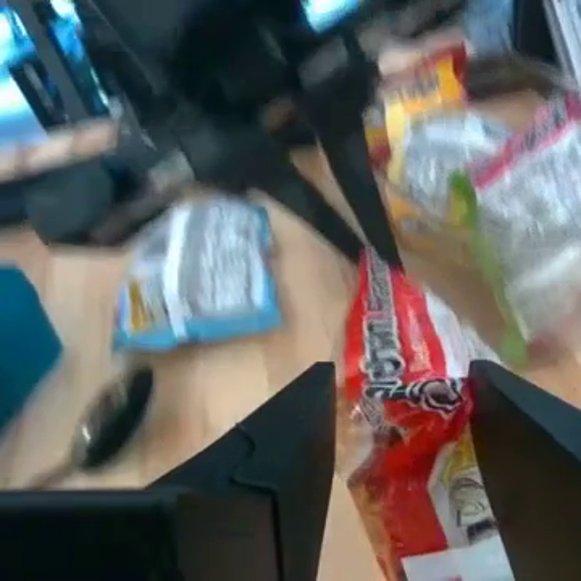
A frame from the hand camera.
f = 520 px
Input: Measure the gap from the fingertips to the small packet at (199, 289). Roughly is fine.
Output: 0.26 m away.
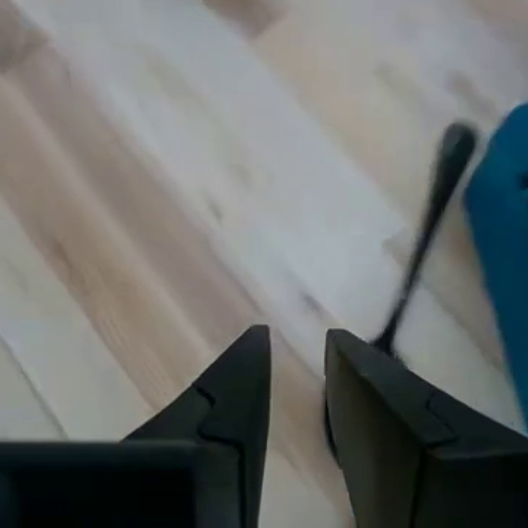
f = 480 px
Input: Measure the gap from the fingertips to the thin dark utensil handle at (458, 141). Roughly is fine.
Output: 0.22 m away.
